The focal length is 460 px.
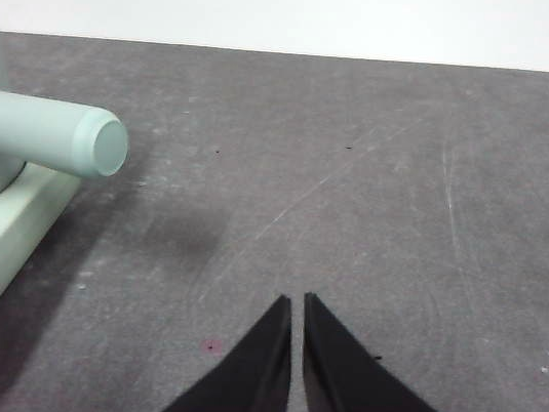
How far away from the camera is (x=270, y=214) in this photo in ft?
1.149

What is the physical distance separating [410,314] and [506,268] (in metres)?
0.088

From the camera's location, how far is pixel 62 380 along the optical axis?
9.09 inches

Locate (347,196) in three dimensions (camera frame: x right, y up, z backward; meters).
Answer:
(0.060, 0.008, -0.375)

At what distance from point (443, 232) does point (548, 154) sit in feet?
0.646

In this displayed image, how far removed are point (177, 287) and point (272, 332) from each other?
196 millimetres

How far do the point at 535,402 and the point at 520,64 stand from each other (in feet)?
1.826

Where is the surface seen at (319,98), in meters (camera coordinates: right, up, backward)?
(0.053, 0.126, -0.541)

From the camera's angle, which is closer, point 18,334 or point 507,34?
point 18,334

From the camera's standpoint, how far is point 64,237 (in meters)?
0.317

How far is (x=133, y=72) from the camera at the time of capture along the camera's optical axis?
0.576 m

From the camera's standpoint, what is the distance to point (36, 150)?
0.195 metres

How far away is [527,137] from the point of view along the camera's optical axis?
1.578 ft

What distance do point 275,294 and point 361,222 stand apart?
10.0cm

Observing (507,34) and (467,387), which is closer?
(467,387)

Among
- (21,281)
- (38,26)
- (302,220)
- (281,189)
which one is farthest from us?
(38,26)

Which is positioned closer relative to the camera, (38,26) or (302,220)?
(302,220)

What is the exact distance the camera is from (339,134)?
0.466 metres

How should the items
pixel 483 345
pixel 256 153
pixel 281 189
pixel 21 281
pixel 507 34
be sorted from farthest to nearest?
pixel 507 34
pixel 256 153
pixel 281 189
pixel 21 281
pixel 483 345

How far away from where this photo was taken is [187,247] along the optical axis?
0.314 meters

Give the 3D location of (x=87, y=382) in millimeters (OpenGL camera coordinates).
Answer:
(-90, -86, -230)

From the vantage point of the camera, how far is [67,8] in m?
0.661

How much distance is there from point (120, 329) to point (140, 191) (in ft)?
0.450
